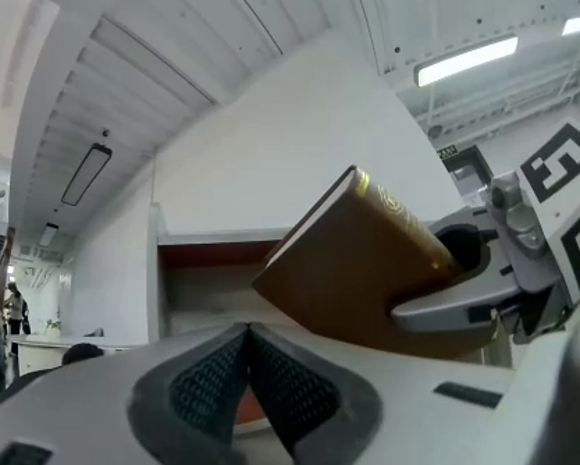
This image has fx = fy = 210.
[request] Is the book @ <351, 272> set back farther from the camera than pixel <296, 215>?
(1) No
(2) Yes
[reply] (1) No
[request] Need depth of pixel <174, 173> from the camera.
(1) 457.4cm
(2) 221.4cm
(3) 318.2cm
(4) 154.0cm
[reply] (4) 154.0cm
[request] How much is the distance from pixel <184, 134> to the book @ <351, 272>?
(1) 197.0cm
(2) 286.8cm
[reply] (1) 197.0cm
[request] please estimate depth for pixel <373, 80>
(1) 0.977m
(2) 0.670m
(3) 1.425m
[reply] (1) 0.977m
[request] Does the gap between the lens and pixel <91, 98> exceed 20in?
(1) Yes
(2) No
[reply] (1) Yes
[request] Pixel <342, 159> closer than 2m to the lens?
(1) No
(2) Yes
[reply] (2) Yes
